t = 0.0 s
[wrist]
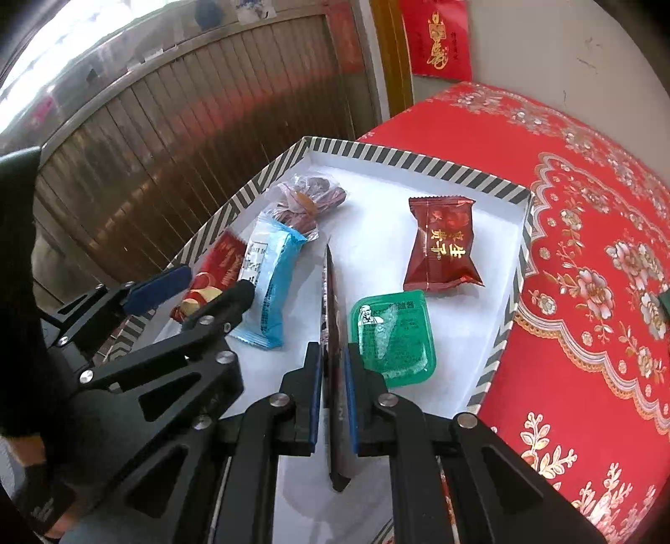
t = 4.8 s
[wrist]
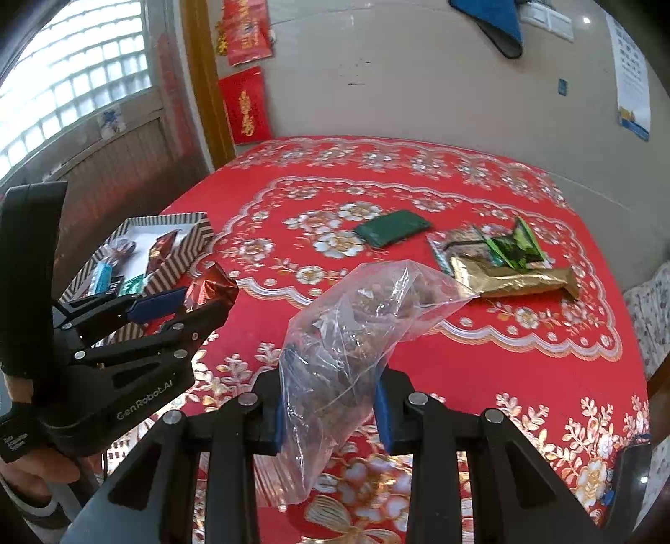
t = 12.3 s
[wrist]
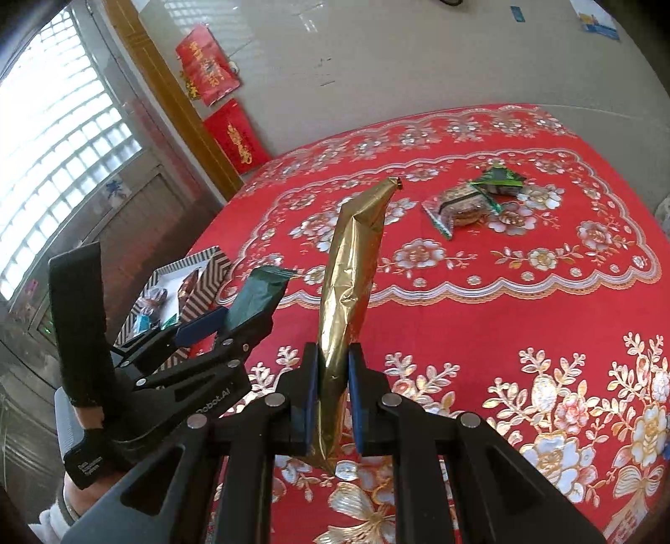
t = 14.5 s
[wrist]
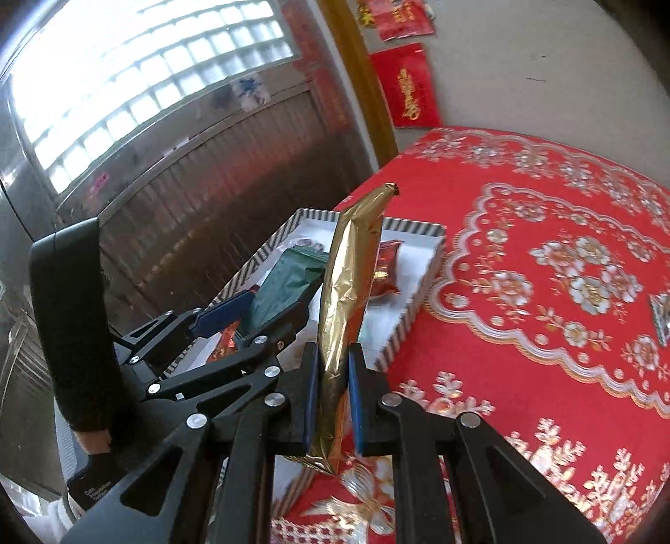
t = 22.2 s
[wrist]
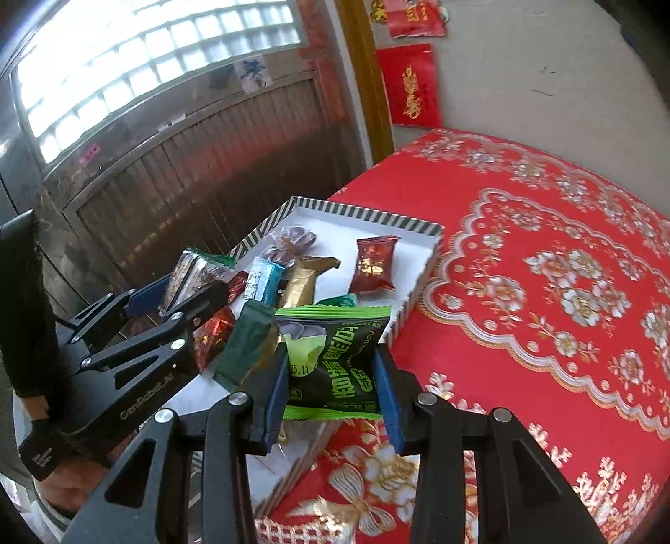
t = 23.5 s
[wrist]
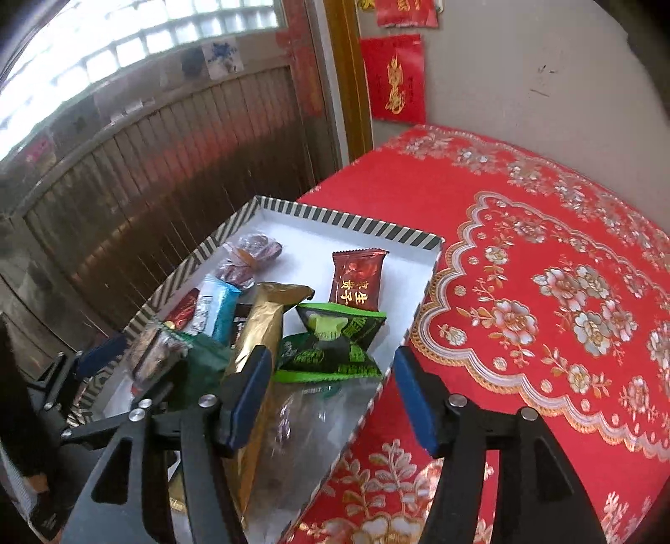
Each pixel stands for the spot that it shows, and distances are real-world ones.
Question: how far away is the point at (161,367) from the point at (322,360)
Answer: 12.1 cm.

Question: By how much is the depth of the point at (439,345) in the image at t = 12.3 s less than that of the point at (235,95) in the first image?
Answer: 14.5 cm.

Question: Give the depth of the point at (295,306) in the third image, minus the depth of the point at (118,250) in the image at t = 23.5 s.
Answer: -6.0 cm.

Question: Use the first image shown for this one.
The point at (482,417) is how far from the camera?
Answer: 11.2 cm.

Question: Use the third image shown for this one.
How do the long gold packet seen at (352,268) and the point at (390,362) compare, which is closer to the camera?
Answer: The long gold packet seen at (352,268).

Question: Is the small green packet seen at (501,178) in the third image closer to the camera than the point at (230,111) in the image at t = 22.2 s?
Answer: Yes.

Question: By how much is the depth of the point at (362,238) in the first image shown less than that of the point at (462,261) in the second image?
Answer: 4.3 cm.

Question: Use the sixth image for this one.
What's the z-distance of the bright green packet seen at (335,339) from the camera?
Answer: 14.6 cm.

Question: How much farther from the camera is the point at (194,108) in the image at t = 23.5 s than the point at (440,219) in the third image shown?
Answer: 8.3 cm.

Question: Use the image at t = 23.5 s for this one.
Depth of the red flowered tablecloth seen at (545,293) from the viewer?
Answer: 19.2 cm.

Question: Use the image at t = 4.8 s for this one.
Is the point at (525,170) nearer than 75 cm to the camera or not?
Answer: Yes.

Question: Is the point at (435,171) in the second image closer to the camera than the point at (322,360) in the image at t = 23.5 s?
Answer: No.

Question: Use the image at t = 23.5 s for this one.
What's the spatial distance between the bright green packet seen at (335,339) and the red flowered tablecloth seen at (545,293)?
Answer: 21.6 cm.

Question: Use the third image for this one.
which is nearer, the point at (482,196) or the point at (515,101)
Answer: The point at (482,196).

